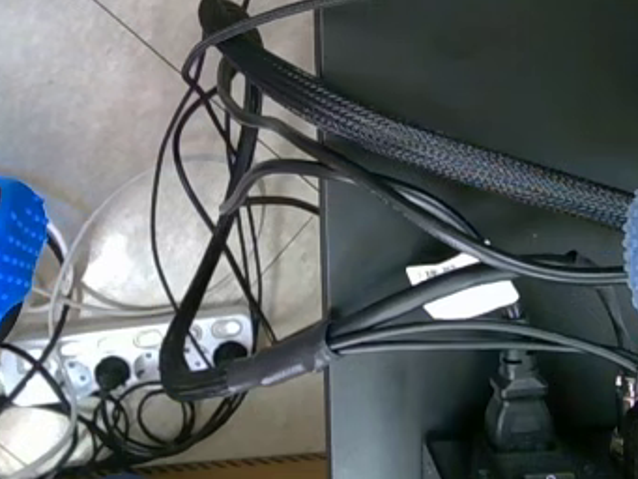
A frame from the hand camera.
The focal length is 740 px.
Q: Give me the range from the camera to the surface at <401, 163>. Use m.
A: 0.299 metres.
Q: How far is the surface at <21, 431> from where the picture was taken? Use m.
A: 0.802 metres.
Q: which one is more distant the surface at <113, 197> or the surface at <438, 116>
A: The surface at <113, 197>.
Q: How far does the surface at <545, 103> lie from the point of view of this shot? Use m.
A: 0.311 metres.
